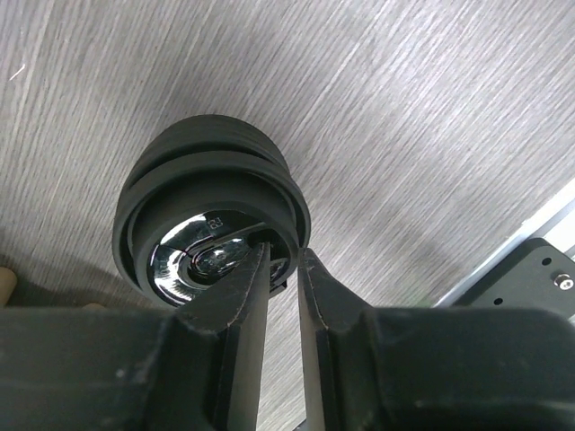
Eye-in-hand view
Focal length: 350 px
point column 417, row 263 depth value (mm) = 238
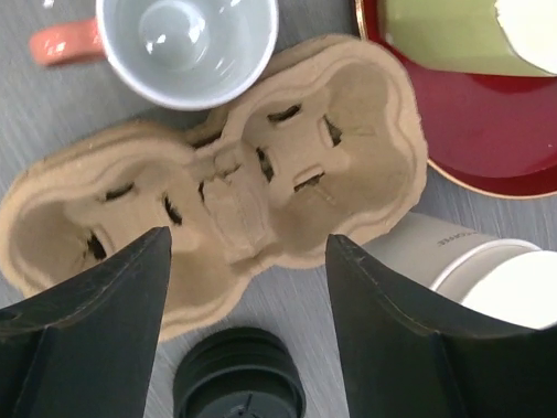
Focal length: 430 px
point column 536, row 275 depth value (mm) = 199
